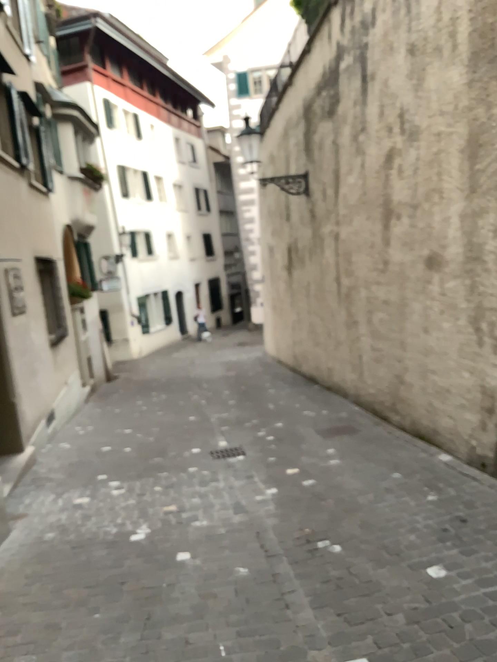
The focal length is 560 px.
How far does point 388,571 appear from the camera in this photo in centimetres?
299

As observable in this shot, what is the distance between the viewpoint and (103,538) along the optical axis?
390cm

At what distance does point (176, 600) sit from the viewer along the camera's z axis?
9.72ft

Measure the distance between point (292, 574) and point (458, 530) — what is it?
1044 millimetres

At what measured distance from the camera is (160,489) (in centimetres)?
494

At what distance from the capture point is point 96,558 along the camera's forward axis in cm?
356

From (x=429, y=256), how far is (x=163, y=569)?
3122 mm

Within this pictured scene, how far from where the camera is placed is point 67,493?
4.96 metres

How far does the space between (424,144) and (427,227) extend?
2.16ft

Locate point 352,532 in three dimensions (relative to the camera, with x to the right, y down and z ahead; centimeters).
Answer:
(64, 128, 353)

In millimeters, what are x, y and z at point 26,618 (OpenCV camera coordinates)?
(-1151, 1489, 2891)

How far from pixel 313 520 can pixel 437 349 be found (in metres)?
1.80

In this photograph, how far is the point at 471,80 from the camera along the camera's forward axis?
13.1 feet

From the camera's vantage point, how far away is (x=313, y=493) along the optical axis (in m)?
4.35

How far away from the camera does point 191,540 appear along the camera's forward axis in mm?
3734

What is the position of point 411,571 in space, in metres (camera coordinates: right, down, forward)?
(0.85, 1.28, 2.95)
